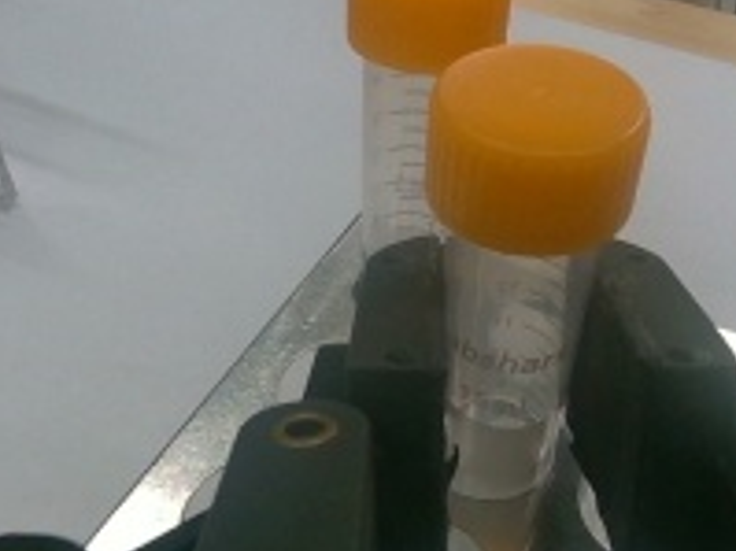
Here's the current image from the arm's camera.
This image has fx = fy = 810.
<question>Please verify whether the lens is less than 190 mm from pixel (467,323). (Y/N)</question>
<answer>Y</answer>
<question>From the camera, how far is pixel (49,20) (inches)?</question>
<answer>14.4</answer>
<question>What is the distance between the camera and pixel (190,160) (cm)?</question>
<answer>29.1</answer>
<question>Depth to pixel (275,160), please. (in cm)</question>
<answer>29.1</answer>
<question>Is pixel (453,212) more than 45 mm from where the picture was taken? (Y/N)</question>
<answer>Y</answer>
